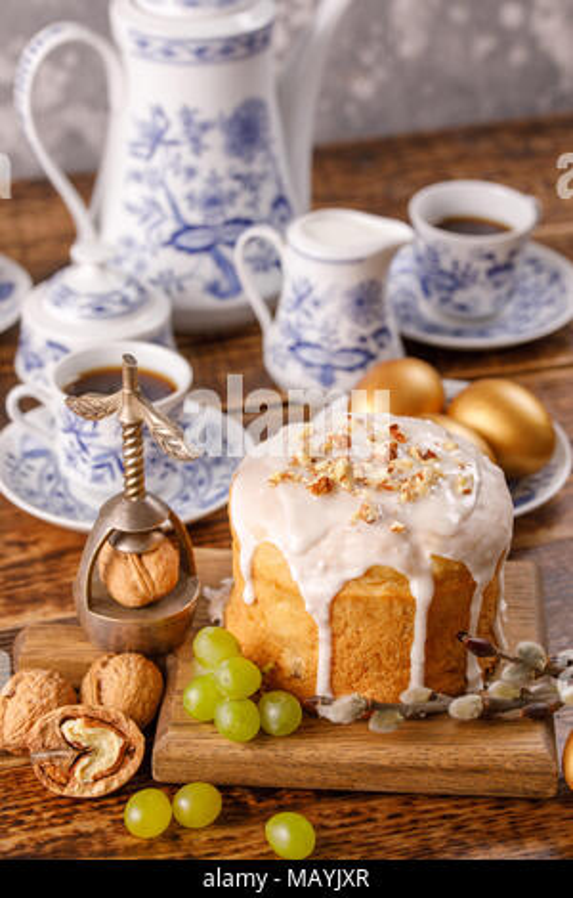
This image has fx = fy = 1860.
Query: More than 100mm wide: is that true of the teacup @ 98,436? Reply YES or NO.
Result: NO.
Query: Find the true width of the easter cake. Answer in a sentence.
Result: The real width of the easter cake is roughly 129mm.
Query: Please check if the porcelain creamer jug @ 327,299's width goes beyond 200mm. Reply YES or NO.
Result: NO.
Query: What depth would a depth sensor at the camera report for the teacup @ 98,436? Answer in a sentence.
Result: Relative to the camera, the teacup @ 98,436 sits at a depth of 920mm.
Query: What's the minimum gripper opening that fits around the espresso cup @ 470,255? Answer in a sentence.
Result: The breadth of the espresso cup @ 470,255 is about 79mm.
Query: checking depth order, the porcelain creamer jug @ 327,299 or the easter cake nearer the camera? Answer in a sentence.
Result: From the camera's viewpoint, the closer of the porcelain creamer jug @ 327,299 and the easter cake is the easter cake.
